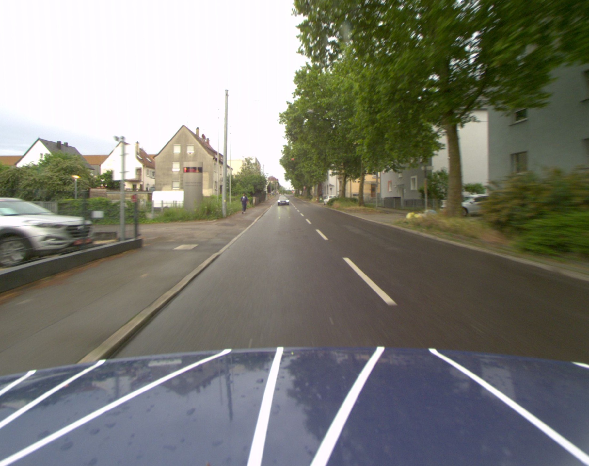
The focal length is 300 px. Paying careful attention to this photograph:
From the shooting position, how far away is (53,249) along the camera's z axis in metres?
6.23

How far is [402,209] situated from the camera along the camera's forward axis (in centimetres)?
3035

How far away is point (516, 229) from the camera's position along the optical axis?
722 centimetres

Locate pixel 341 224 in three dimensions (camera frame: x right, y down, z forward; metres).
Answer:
(2.44, -0.50, 16.31)

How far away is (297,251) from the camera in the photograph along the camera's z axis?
29.8ft

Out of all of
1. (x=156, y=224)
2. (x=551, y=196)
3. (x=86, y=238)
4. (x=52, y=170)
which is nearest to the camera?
(x=86, y=238)

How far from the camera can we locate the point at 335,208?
99.2 feet

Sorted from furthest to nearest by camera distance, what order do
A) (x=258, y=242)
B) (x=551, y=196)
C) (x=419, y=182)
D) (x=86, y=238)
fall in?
(x=419, y=182), (x=258, y=242), (x=551, y=196), (x=86, y=238)

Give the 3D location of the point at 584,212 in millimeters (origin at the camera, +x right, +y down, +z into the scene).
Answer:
(5931, -448, 6422)

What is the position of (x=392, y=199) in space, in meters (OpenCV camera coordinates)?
(10.72, -3.75, 33.23)

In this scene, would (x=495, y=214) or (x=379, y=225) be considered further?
(x=379, y=225)

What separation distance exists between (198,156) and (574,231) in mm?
44643

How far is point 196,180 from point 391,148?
12.9 meters

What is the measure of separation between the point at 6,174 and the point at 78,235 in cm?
5317

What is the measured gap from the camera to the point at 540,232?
6428mm

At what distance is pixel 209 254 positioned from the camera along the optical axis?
8.54 m

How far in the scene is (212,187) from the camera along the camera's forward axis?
44675mm

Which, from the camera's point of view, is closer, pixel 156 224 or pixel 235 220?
pixel 156 224

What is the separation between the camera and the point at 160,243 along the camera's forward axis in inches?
402

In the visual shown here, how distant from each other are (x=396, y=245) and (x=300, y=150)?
1902 inches

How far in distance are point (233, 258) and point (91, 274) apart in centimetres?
339

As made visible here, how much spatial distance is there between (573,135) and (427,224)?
723 cm

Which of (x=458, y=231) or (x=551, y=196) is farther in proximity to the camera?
(x=458, y=231)
